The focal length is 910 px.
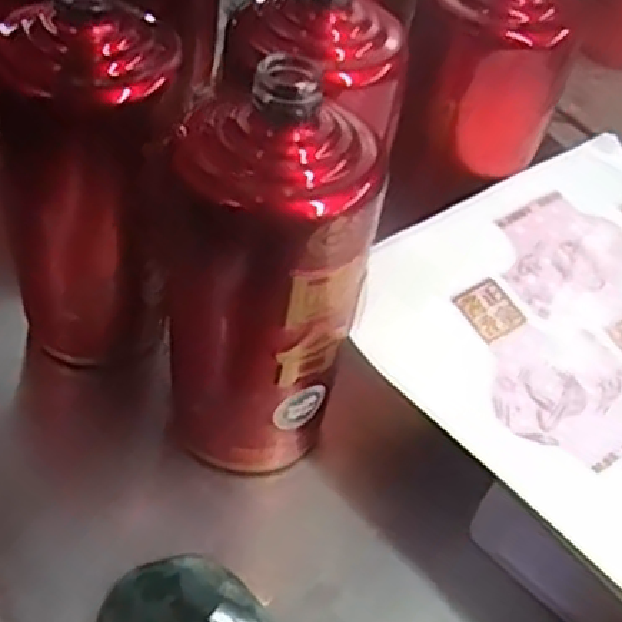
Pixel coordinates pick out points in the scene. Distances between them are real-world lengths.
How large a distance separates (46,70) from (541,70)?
0.803 feet

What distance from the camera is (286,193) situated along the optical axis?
33.9cm

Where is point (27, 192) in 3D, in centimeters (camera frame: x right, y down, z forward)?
(-13.4, -5.6, 42.4)

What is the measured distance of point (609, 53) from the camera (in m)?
0.688

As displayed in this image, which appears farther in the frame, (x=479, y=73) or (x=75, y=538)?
(x=479, y=73)

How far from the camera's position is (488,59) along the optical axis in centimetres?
46.7

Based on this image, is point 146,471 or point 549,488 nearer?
point 549,488

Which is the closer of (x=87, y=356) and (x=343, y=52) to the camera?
(x=343, y=52)

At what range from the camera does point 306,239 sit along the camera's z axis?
336 mm

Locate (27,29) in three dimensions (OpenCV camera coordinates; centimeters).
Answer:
(-11.9, -11.9, 38.0)

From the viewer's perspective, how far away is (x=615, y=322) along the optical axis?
0.475 metres

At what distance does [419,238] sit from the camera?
0.463 metres

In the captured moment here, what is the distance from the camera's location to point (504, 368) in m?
0.431

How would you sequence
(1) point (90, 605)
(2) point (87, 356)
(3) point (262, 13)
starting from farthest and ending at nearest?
(2) point (87, 356)
(3) point (262, 13)
(1) point (90, 605)

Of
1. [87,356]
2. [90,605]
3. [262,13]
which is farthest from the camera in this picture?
[87,356]

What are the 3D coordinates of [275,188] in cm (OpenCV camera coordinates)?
(-1.3, -4.6, 33.9)

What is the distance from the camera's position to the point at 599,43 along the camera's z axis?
26.88 inches

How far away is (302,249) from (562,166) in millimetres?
238

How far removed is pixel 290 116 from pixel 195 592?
0.656 ft

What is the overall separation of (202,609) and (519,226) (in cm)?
25.5

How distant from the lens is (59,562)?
392 millimetres

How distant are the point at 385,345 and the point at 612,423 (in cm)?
11.3

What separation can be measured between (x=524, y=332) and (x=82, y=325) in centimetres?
22.1
